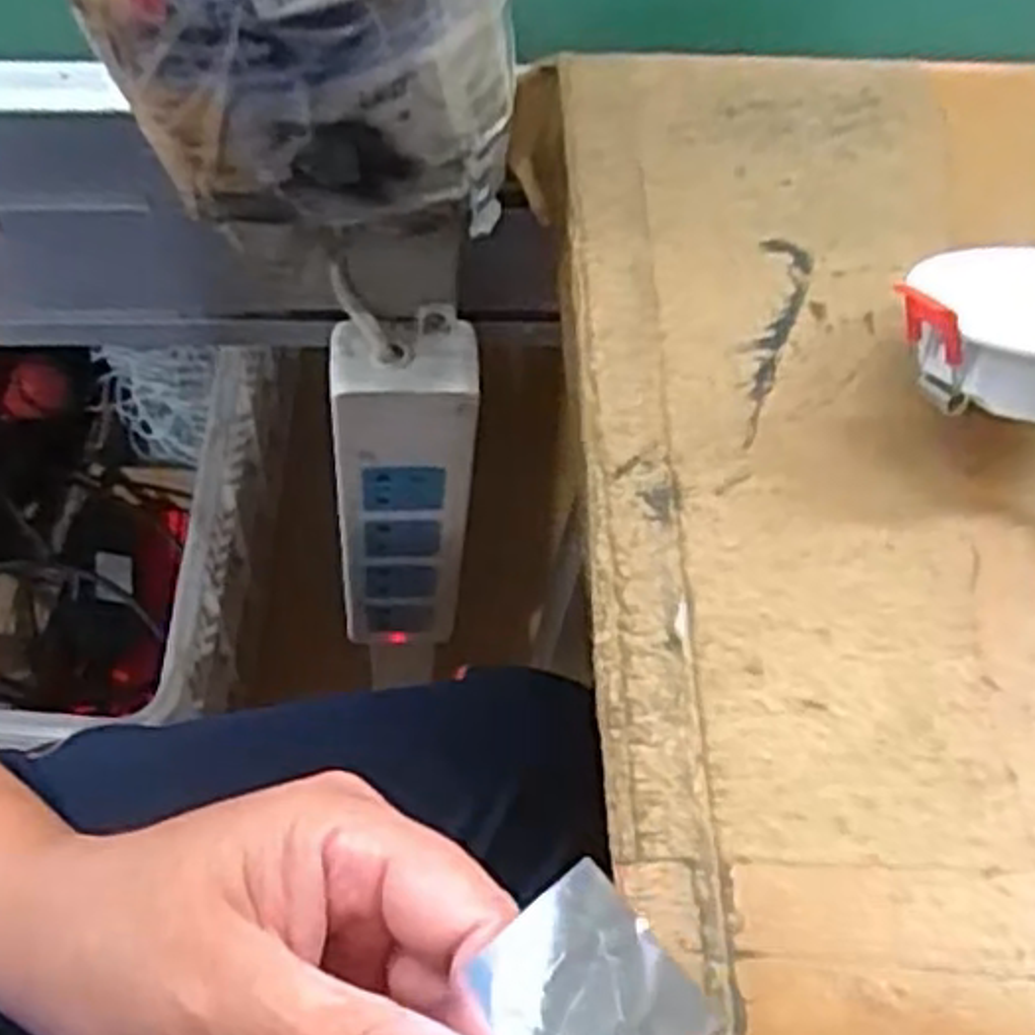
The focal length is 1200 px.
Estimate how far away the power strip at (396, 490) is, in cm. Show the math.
Endpoints: (430, 317), (430, 669)
True size ≈ 15.9 cm
Apparent size = 669 − 317 = 352 px
Depth = focal length × true size / apparent size = 1200 × 15.9 / 352 = 54.2 cm
